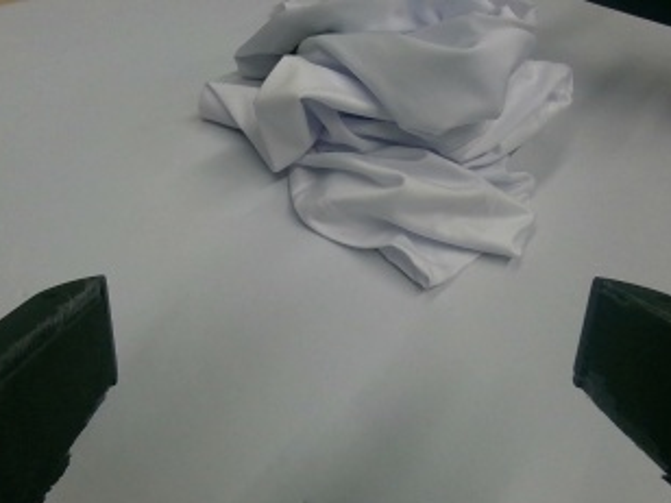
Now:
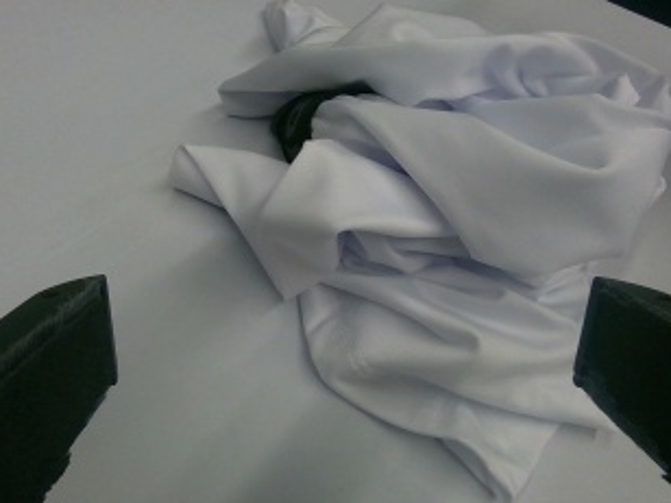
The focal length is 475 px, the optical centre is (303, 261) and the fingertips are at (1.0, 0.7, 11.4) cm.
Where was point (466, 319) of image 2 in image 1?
[398, 169]
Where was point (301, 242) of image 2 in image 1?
[279, 114]
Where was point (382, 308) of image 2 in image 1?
[342, 172]
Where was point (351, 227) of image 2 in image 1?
[308, 95]
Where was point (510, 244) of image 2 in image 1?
[420, 110]
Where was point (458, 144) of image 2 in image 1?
[380, 46]
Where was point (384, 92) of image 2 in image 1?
[340, 30]
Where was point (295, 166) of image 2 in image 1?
[275, 70]
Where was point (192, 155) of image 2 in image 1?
[214, 89]
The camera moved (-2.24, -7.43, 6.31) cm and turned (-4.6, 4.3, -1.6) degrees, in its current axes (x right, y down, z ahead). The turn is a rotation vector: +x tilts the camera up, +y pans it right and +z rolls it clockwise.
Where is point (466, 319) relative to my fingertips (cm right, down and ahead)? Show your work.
Same point in image 1: (398, 169)
Lens distortion: small
Corrected for the turn = (398, 169) rotated by (4.6, -4.3, 1.6) degrees = (366, 132)
Disparity in y = 132 − 319 = -187 px
Pixels from centre = 132 − 261 = -129 px
Depth = (focal length × move down − pixels from centre × move ahead) ÷ disparity = (475 × (-7.43) − (-129) × 6.31) ÷ (-187) = (-3529.25 − (-813.99)) ÷ (-187) = -2715.26 ÷ (-187) = 14.5 cm
Right of the camera = (x − centre x) × depth ÷ focal length = (466 − 303) × 14.5 ÷ 475 = 5.0 cm
Down from the camera = (y − centre y) × depth ÷ focal length = (319 − 261) × 14.5 ÷ 475 = 1.8 cm
From the fingertips = (right, down, depth) − fingertips = (5.0, 1.8, 14.5) − (1.0, 0.7, 11.4) = (4.0, 1.1, 3.1) cm
Would the fingertips close on that exact spot? no
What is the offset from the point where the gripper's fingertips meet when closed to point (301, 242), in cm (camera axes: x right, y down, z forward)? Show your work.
Same point in image 1: (279, 114)
Lens distortion: small
Corrected for the turn = (279, 114) rotated by (4.6, -4.3, 1.6) degrees = (247, 69)
Disparity in y = 69 − 242 = -173 px
Pixels from centre = 69 − 261 = -192 px
Depth = (focal length × move down − pixels from centre × move ahead) ÷ disparity = (475 × (-7.43) − (-192) × 6.31) ÷ (-173) = (-3529.25 − (-1211.52)) ÷ (-173) = -2317.73 ÷ (-173) = 13.4 cm
Right of the camera = (x − centre x) × depth ÷ focal length = (301 − 303) × 13.4 ÷ 475 = -0.1 cm
Down from the camera = (y − centre y) × depth ÷ focal length = (242 − 261) × 13.4 ÷ 475 = -0.5 cm
From the fingertips = (right, down, depth) − fingertips = (-0.1, -0.5, 13.4) − (1.0, 0.7, 11.4) = (-1.1, -1.2, 2.0) cm
Would the fingertips close on that exact spot? no
